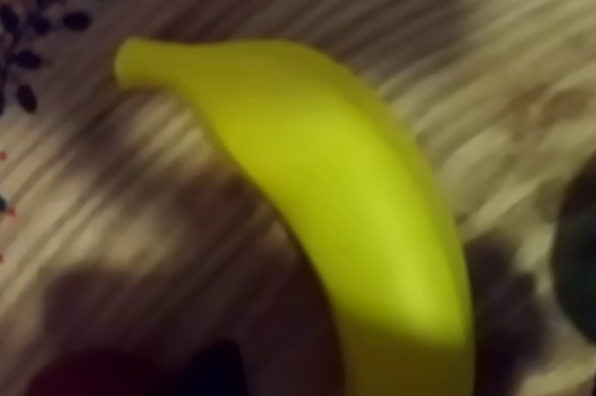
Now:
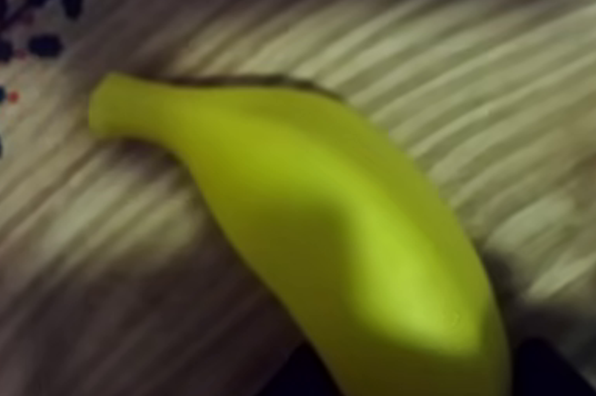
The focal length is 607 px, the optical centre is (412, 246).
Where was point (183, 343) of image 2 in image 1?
[188, 269]
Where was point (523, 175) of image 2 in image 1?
[466, 111]
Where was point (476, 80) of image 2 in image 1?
[421, 35]
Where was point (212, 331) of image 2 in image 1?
[213, 256]
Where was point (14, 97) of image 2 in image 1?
[50, 63]
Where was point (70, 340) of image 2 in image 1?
[89, 273]
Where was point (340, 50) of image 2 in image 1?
[312, 16]
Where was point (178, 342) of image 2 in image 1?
[184, 268]
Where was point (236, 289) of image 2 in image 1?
[233, 217]
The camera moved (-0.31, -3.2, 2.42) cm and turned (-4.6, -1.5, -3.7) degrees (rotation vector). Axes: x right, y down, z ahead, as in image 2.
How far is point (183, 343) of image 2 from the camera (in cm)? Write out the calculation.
Match in image 1: (188, 269)
Lens distortion: too large to triangulate
Depth by eye ≈ 12.9 cm
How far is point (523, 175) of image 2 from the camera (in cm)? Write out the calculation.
Match in image 1: (466, 111)
Lens distortion: small
With the camera's turn undone = (466, 111) rotated by (4.6, 1.5, 3.7) degrees = (494, 63)
Parallax in y = 63 - 175 = -112 px
Pixels from centre = 63 - 246 = -183 px
Depth = (focal length · move down - pixels from centre · move ahead) / parallax = (607 · (-3.2) - (-183) · 2.42) / (-112) = (-1942.4 - (-442.86)) / (-112) = -1499.54 / (-112) = 13.4 cm
